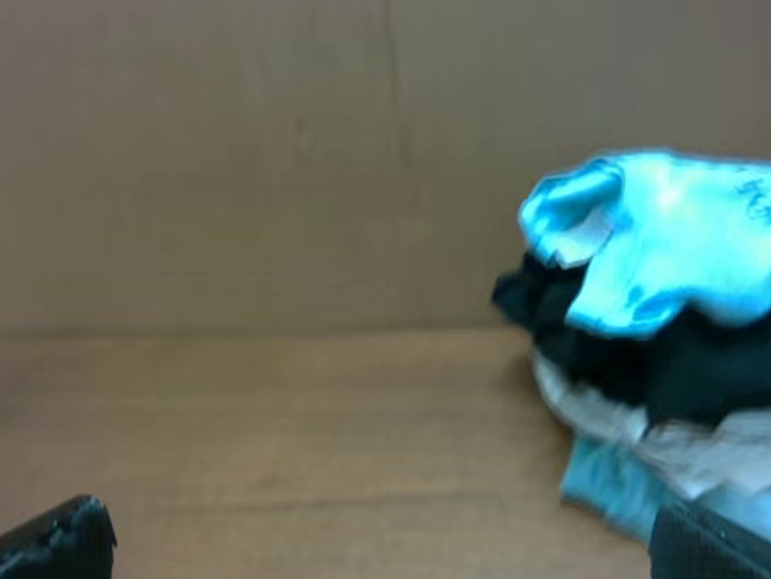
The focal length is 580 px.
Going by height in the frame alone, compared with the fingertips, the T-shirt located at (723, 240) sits higher.
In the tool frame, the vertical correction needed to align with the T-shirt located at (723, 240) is 2.8 cm down.
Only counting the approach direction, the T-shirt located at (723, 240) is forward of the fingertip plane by 25.5 cm.
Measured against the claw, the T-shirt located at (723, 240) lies right.
